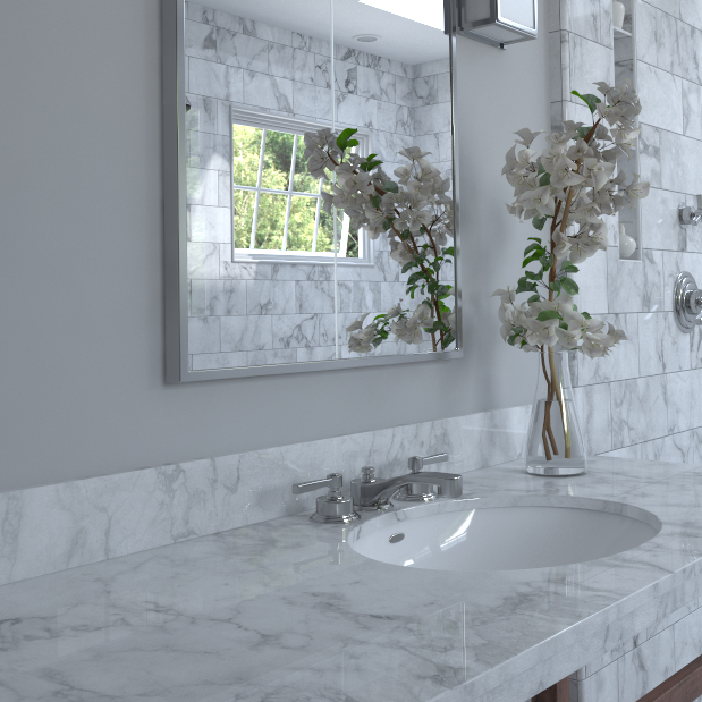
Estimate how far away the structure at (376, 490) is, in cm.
162.5
